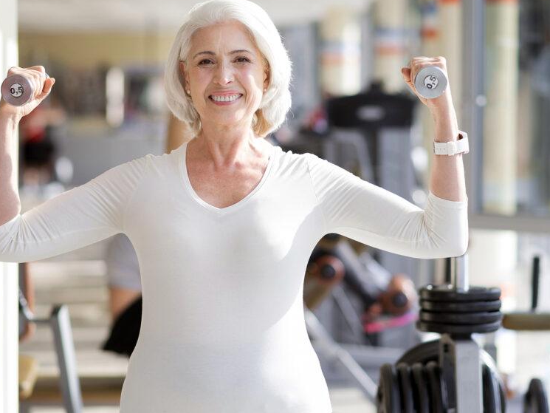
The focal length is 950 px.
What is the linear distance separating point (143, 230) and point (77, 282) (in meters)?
7.10

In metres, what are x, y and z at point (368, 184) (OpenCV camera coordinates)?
(0.17, -0.04, 1.69)

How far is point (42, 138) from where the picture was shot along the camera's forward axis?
15891 mm

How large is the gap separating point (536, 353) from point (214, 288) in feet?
16.0

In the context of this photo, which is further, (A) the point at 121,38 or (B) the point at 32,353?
(A) the point at 121,38

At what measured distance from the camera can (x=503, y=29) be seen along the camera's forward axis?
14.2 ft

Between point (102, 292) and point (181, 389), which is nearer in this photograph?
point (181, 389)

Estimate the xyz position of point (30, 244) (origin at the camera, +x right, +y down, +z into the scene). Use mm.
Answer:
(-408, 64, 1593)

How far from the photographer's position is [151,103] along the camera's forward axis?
2343 centimetres

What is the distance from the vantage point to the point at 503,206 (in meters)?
4.99

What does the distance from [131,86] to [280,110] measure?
22.3m

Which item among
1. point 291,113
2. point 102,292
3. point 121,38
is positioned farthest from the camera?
point 121,38

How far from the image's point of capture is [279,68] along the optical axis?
5.49 ft

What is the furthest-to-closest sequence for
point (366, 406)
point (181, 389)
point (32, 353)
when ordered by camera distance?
point (32, 353) → point (366, 406) → point (181, 389)

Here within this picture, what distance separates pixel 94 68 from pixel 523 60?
19704 millimetres

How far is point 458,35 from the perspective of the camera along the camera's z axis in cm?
617

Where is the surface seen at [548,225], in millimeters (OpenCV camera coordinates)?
(892, 63, 3068)

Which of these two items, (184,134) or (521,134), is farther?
(521,134)

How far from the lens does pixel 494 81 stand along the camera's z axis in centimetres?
410

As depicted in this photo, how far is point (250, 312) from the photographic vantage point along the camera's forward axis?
1.58 meters

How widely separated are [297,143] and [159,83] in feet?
65.2

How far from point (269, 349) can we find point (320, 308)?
3999 mm

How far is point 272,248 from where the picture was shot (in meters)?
1.59
